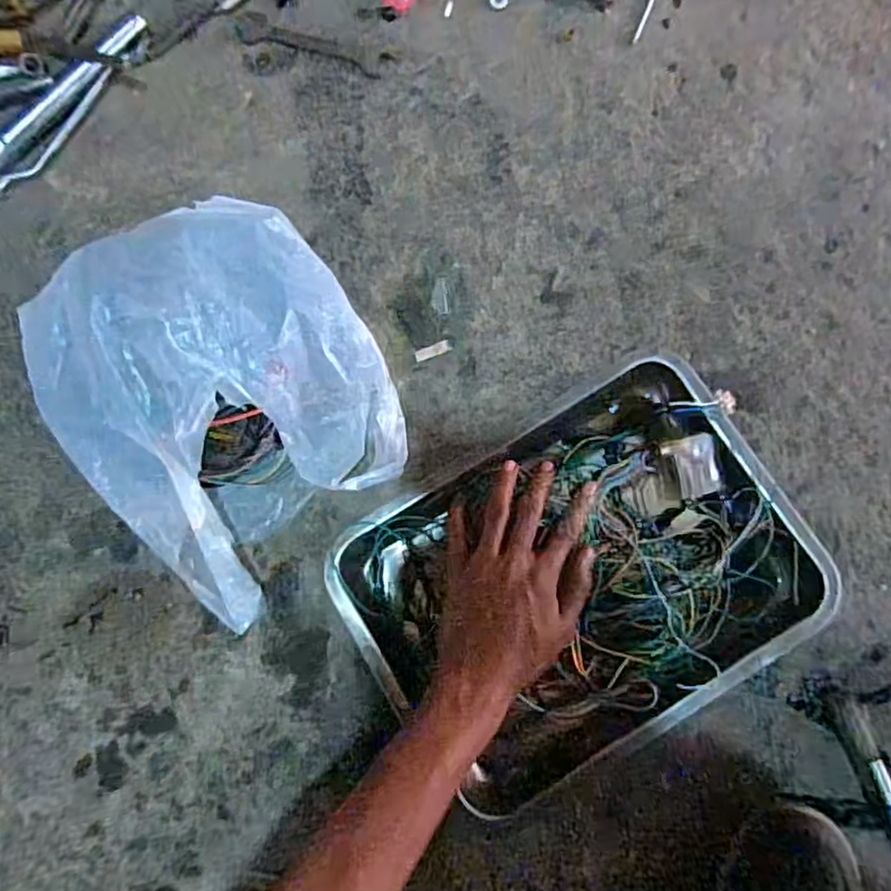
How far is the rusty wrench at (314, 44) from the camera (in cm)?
64.1
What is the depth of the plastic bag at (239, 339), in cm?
54.1
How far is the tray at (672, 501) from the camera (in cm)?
53.6
